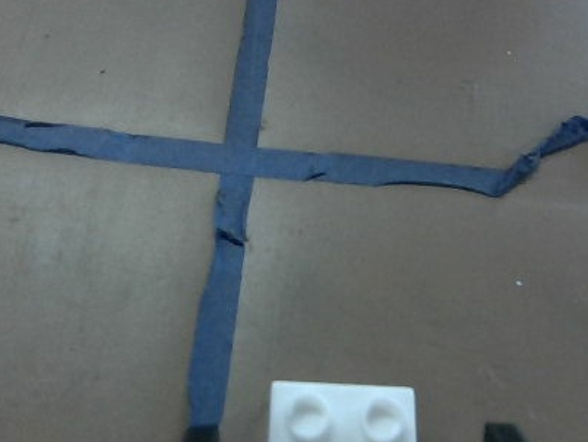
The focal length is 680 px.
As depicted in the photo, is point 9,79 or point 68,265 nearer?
point 68,265

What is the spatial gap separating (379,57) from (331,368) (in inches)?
4.06

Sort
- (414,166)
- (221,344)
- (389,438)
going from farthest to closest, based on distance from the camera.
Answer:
(414,166) > (221,344) > (389,438)

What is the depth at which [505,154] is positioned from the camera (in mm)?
205

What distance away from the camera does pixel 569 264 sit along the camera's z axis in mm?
190

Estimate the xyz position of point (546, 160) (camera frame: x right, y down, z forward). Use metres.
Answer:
(0.076, -0.018, 0.205)

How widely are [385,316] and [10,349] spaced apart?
3.76 inches

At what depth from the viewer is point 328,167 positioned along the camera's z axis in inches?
7.86

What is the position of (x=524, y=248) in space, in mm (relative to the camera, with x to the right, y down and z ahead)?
(65, 8, 191)

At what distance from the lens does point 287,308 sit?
0.590 ft

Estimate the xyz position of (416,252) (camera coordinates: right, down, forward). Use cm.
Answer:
(3.4, 0.9, 18.9)

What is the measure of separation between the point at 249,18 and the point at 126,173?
69mm

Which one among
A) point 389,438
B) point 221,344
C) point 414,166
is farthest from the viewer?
point 414,166

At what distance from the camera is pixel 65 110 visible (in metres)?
0.204

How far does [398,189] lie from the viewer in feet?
0.649

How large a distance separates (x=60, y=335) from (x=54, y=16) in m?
0.108

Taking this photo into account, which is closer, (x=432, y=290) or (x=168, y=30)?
(x=432, y=290)

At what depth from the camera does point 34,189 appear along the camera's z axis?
0.628 ft

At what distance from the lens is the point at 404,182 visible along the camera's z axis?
0.198m

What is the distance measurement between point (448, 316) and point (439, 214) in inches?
1.21

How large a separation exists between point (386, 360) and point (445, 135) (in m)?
0.074

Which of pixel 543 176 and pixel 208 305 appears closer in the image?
pixel 208 305

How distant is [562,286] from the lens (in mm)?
187
